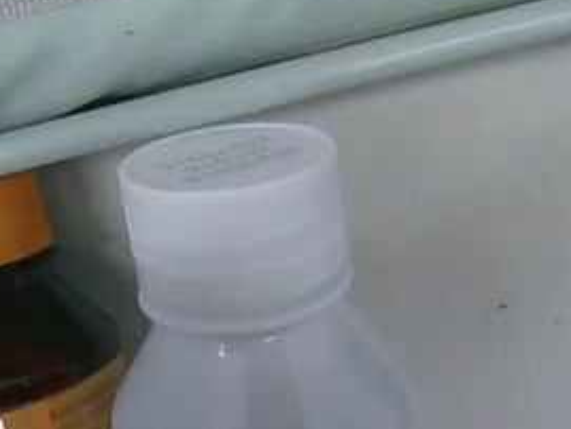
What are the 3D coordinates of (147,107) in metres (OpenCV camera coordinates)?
(-0.019, -0.014, 0.118)

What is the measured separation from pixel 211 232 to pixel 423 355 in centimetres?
11.6

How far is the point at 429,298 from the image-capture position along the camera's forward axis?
7.93 inches

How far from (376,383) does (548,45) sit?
0.110 metres

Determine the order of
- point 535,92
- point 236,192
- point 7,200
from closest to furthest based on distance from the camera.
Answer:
point 236,192 < point 7,200 < point 535,92

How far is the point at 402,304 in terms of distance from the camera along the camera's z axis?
0.660ft

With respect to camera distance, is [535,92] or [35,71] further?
[535,92]

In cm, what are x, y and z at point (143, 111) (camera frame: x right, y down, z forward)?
(-2.0, -1.4, 11.7)

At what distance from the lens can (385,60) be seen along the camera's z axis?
0.119 metres

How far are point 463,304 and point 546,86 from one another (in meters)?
0.055

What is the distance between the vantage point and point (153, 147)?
114 mm

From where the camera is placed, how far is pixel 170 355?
11.2 cm

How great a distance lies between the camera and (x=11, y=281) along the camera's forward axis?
6.39 inches

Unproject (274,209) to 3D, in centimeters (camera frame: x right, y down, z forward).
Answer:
(-0.1, 0.0, 10.2)

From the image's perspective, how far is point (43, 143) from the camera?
11.7 centimetres

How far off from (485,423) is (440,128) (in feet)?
0.253

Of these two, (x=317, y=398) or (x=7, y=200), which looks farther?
(x=7, y=200)

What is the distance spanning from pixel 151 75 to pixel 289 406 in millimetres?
49

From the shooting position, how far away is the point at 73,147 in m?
0.118

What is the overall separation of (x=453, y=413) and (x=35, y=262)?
0.110 m

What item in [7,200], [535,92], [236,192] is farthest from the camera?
[535,92]

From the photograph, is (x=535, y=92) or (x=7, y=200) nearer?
(x=7, y=200)

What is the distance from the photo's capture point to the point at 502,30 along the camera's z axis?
0.120 m
